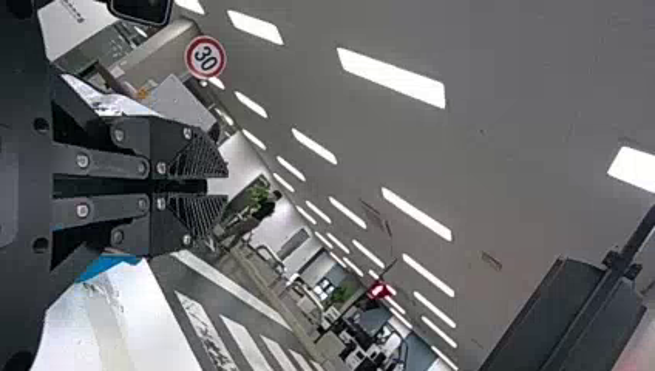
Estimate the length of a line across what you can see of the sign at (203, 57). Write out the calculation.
Real size ~ 44.2 cm
Opposite edges: (184, 57), (224, 57)
Apparent size = 224 - 184 = 40 px
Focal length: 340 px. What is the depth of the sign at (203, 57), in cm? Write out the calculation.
Depth = focal length * real size / apparent size = 340 * 44.2 / 40 = 375.7 cm
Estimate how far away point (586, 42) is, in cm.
171.2
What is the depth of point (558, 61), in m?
1.877
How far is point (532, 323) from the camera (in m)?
1.418
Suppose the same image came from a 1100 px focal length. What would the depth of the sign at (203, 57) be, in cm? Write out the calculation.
Depth = focal length * real size / apparent size = 1100 * 44.2 / 40 = 1215.5 cm
